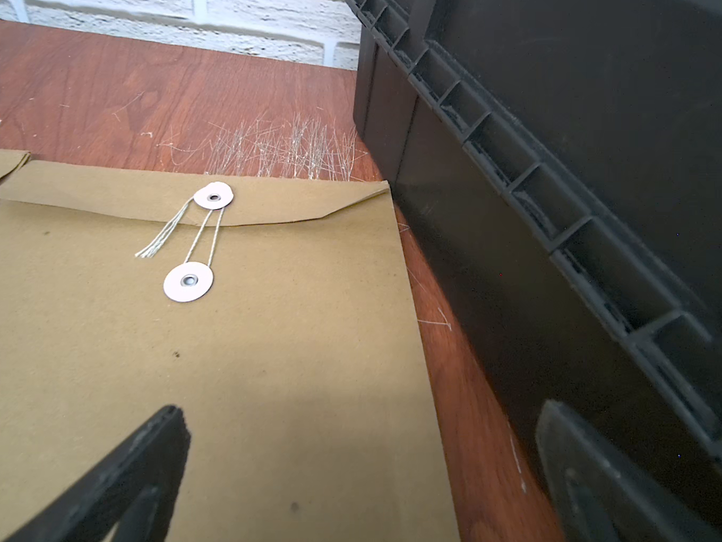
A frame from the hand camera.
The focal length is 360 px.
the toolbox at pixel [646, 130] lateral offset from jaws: Right 7.7 cm.
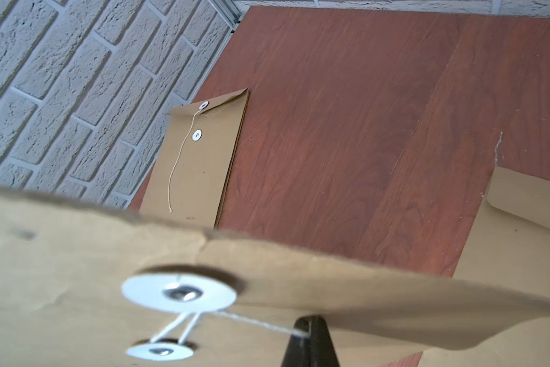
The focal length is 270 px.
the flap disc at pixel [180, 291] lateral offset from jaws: Left 3.5 cm.
